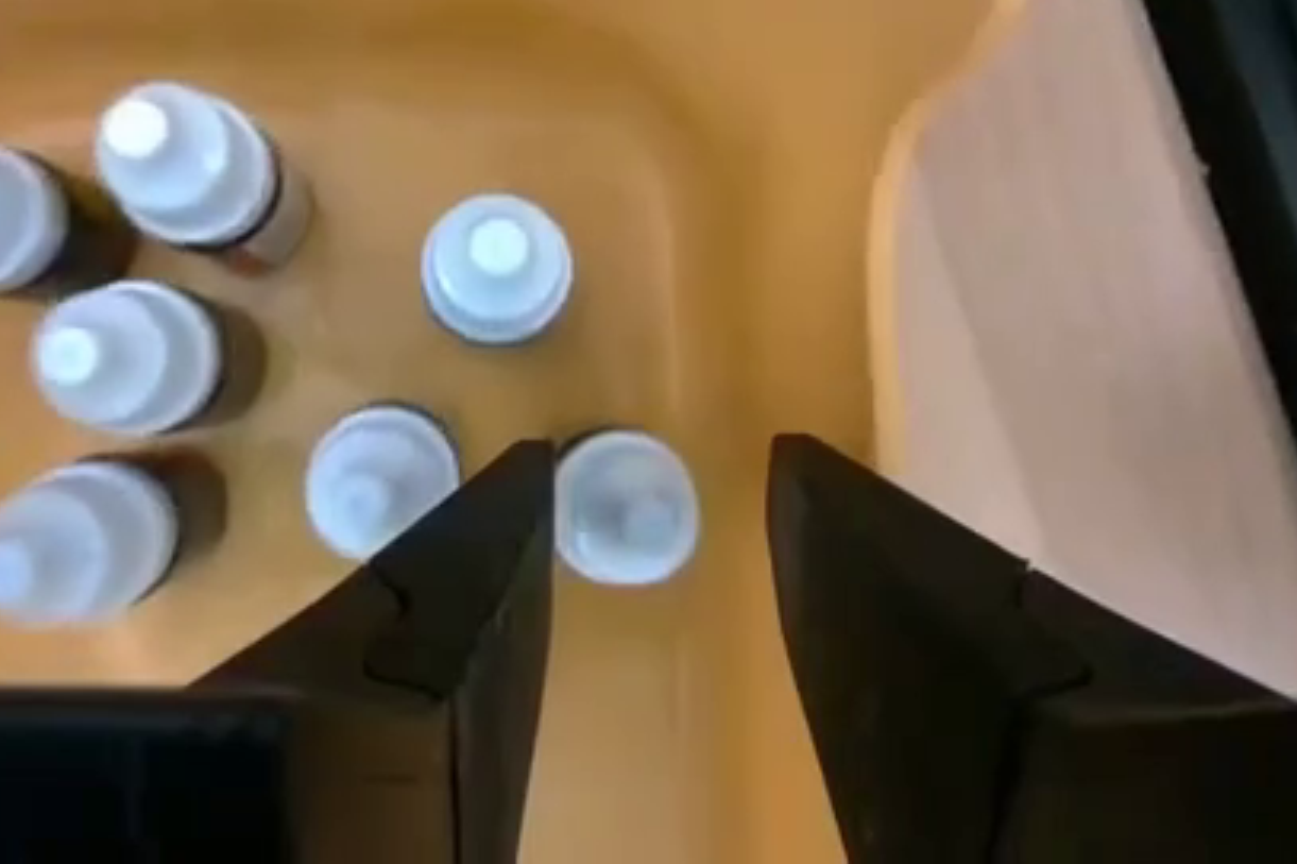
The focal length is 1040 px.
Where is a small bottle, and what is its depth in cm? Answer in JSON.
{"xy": [202, 180], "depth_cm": 11.0}
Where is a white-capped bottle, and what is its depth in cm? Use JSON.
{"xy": [387, 463], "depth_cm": 11.2}
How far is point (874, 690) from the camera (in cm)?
7.8
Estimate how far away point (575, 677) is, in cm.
15.5
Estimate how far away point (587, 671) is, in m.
0.15
